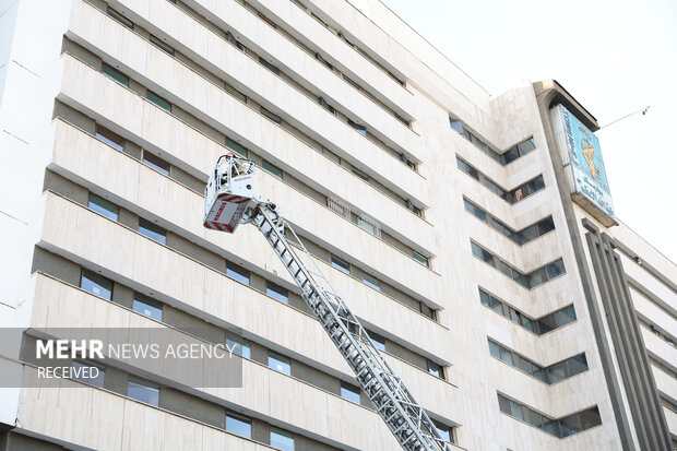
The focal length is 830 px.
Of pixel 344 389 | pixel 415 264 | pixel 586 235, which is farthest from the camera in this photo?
pixel 586 235

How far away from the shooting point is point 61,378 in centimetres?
2684

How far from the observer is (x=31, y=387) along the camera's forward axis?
2586 cm

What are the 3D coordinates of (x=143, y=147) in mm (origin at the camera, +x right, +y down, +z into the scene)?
(-8302, -3302, 35406)

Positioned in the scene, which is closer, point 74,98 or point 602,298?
point 74,98

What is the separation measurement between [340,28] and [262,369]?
25.9 m

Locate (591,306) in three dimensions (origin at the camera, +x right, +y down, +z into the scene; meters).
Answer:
(15.77, 5.04, 51.84)

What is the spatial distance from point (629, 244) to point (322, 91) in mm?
32458

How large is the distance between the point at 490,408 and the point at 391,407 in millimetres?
20967

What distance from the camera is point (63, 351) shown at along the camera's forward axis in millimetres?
27797

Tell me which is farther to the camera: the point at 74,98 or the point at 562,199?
the point at 562,199

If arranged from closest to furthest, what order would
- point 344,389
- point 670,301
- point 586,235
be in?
point 344,389 → point 586,235 → point 670,301

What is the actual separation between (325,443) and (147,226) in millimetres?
11835

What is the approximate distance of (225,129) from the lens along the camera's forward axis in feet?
130

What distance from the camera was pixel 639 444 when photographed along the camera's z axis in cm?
4784

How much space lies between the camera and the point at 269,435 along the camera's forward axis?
109ft

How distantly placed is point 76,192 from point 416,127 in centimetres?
2738

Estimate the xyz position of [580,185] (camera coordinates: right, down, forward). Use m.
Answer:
(16.59, -2.77, 57.03)

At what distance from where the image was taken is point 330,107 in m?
47.9

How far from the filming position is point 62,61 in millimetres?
33562

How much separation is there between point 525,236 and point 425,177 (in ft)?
32.5

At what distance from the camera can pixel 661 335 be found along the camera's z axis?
6562cm
